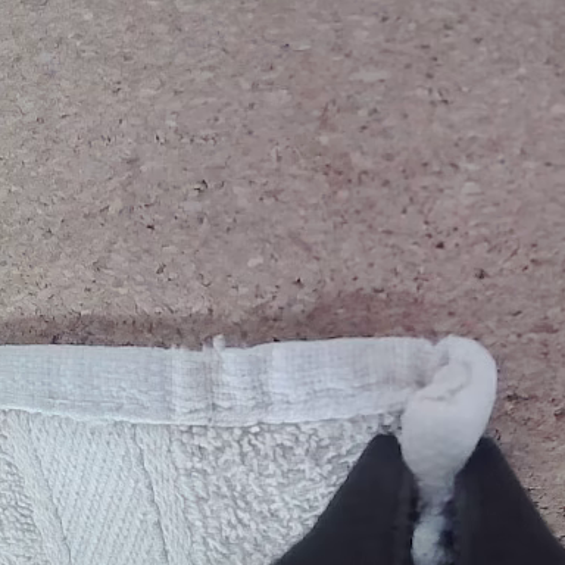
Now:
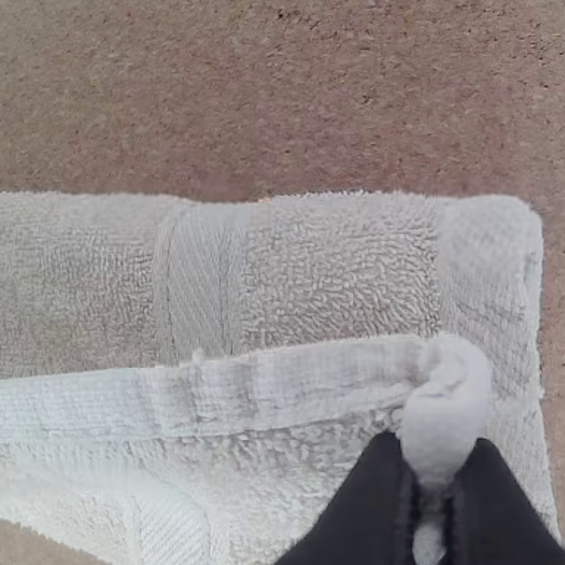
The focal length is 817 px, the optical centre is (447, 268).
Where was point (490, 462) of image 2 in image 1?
on the gripper
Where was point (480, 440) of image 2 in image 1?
on the gripper
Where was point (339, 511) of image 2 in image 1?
on the gripper
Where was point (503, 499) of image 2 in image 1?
on the gripper
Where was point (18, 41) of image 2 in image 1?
out of view
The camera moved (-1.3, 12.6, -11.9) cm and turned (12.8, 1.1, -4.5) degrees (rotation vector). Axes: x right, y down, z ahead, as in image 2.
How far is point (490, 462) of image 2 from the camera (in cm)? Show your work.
In image 1: it moves with the camera, so can't triangulate
Depth ≈ 8.2 cm
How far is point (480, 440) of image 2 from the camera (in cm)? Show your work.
In image 1: it moves with the camera, so can't triangulate
Depth ≈ 9.1 cm
